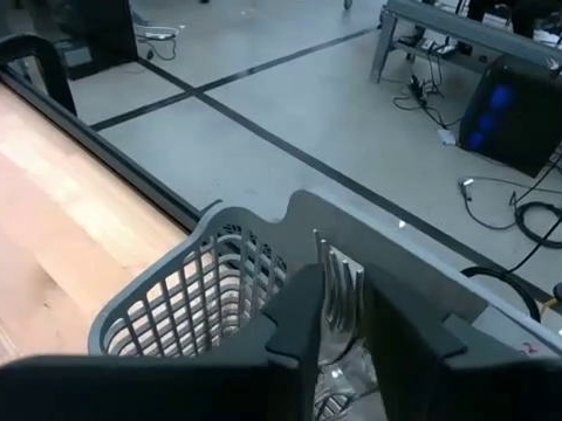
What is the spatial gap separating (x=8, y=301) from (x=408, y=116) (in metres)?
2.39

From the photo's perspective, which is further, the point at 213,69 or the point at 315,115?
the point at 213,69

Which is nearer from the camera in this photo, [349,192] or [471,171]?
[349,192]

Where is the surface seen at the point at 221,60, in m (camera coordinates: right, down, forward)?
(-0.402, -1.036, 2.630)

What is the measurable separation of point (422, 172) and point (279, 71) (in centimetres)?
124.0

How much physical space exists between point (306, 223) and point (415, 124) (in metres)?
2.36

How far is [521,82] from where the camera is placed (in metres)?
1.82

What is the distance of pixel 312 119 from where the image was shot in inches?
86.79

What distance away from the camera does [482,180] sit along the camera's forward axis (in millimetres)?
1974

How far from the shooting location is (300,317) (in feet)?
0.23

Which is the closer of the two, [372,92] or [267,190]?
[267,190]

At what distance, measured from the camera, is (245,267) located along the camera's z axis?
202 mm

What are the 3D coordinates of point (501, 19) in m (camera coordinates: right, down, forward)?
(1.381, -1.199, 2.254)

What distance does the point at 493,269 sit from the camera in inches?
60.68

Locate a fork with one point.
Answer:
[340,284]

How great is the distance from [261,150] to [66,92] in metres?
1.35

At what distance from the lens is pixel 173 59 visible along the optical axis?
256.8cm

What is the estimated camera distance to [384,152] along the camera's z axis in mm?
2056
